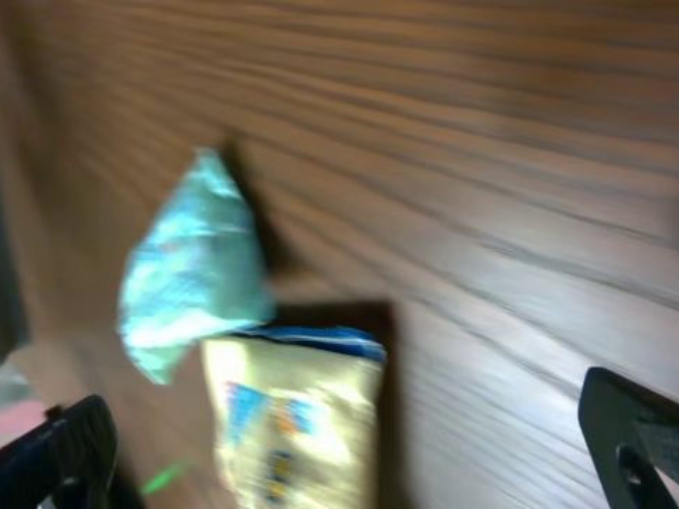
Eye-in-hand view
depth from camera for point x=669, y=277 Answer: 11.3 cm
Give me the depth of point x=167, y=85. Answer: 22.8 cm
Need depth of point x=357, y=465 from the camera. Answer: 17.7 cm
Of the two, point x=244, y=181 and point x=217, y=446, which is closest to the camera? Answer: point x=244, y=181
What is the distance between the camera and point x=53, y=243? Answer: 42.2 cm
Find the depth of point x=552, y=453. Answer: 14.8 cm
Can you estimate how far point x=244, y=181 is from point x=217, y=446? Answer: 20.0 cm
